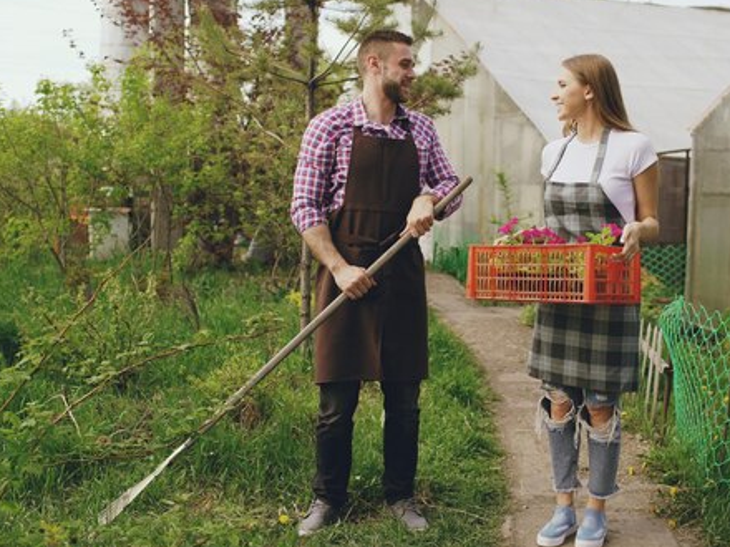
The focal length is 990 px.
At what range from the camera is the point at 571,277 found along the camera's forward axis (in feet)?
10.5

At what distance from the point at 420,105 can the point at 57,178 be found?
2.77 meters

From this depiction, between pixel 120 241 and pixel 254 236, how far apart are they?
231 centimetres

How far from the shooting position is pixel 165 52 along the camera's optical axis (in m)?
7.33

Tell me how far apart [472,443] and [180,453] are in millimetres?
1431

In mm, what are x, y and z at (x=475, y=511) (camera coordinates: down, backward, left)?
(929, -3862, -430)

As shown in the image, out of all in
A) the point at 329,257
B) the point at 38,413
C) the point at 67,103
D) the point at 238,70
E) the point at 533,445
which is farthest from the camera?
the point at 67,103

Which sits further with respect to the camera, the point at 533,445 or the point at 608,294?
the point at 533,445

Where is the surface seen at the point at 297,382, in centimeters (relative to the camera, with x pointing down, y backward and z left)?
(57, -523, 35)

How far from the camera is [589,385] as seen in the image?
3.38 metres

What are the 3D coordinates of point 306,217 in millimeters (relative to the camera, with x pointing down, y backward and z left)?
(-196, -3519, 207)

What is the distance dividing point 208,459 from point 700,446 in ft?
6.51

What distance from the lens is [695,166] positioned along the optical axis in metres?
8.27

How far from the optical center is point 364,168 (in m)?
3.55

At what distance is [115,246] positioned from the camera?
9379 mm

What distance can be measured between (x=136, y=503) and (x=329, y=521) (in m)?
0.73

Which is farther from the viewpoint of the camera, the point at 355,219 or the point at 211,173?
the point at 211,173

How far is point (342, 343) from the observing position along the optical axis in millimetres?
3552

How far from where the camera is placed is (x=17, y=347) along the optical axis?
5972mm

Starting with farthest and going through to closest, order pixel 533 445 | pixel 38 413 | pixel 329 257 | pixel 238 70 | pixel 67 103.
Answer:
pixel 67 103, pixel 238 70, pixel 533 445, pixel 329 257, pixel 38 413

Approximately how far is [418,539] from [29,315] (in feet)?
12.8

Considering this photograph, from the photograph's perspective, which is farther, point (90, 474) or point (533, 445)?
point (533, 445)

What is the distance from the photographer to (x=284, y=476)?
4.01 metres
